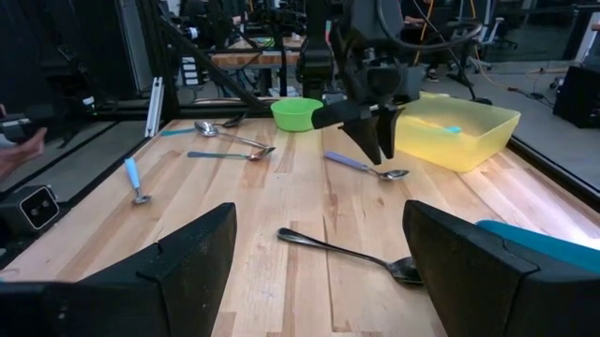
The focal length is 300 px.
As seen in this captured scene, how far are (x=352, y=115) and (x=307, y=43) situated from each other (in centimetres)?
34.7

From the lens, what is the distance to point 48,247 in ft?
1.223

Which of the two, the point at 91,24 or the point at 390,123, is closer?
the point at 390,123

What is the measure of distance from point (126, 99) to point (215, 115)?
314mm

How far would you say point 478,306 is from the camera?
7.6cm

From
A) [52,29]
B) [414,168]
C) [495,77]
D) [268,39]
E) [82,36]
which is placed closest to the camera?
[414,168]

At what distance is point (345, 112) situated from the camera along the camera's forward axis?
1.275ft

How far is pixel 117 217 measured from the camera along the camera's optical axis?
42.1 centimetres

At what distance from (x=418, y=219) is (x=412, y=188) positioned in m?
0.379

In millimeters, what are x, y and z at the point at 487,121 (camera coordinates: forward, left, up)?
(598, -373, 92)

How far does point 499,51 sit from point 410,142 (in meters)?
4.825

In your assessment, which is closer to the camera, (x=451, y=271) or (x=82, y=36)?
(x=451, y=271)

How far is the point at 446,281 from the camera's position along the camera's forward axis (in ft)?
0.289

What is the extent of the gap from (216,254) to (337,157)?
48.1cm

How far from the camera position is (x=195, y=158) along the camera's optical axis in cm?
57.5

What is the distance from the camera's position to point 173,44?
2.424 ft

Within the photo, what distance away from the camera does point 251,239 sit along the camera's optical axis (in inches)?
14.79

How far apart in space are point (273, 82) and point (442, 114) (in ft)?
4.477

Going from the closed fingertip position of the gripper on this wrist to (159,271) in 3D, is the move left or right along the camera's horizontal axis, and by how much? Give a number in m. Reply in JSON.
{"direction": "left", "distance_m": 0.039}

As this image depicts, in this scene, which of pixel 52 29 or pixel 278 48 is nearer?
pixel 52 29

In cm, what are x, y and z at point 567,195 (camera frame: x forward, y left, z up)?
(43.7, -38.9, -4.0)

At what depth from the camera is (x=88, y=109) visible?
2.577ft

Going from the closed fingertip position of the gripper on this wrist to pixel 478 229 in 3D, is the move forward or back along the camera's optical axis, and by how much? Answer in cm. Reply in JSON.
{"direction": "back", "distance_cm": 2.5}

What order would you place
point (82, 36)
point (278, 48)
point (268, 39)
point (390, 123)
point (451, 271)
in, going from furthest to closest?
point (268, 39) > point (278, 48) > point (82, 36) > point (390, 123) > point (451, 271)

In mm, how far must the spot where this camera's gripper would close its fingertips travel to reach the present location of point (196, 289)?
51

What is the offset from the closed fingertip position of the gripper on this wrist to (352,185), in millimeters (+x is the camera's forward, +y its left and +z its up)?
(367, -74, -9)

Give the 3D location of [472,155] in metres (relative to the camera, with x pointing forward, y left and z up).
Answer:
(0.493, -0.282, 0.019)
